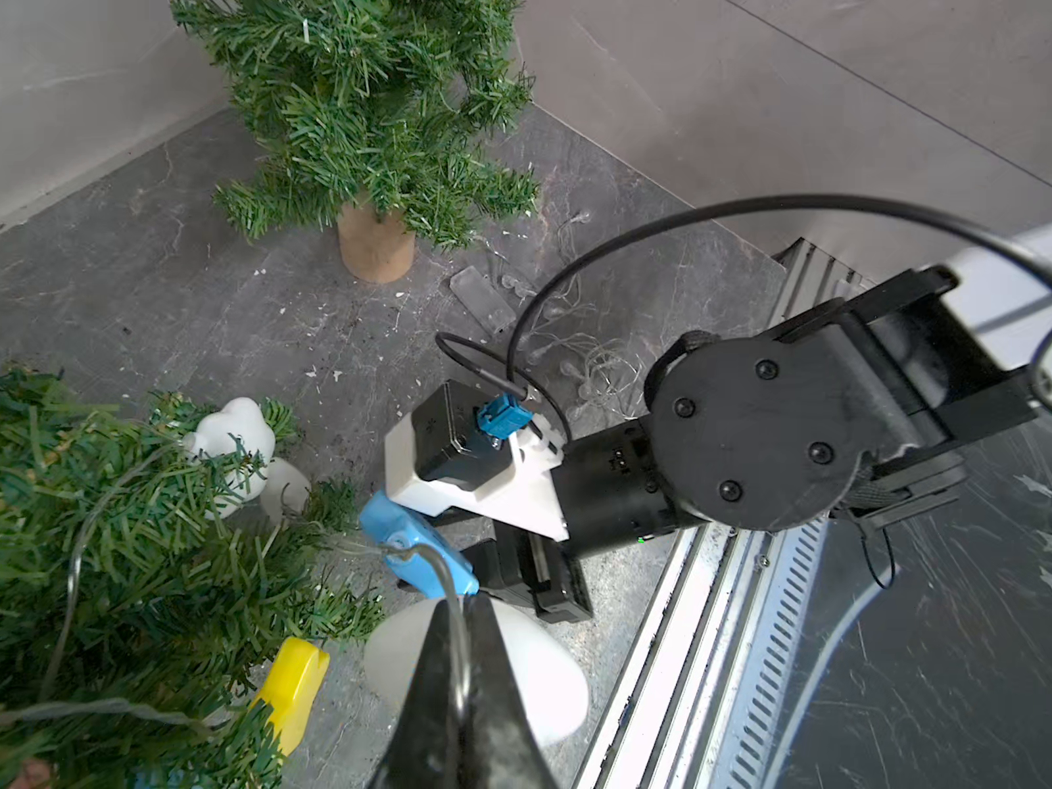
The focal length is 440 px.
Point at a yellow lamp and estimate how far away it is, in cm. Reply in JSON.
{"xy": [300, 664], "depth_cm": 17.6}
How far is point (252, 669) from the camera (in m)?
0.20
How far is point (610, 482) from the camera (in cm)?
19.7
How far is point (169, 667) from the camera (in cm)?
17.2
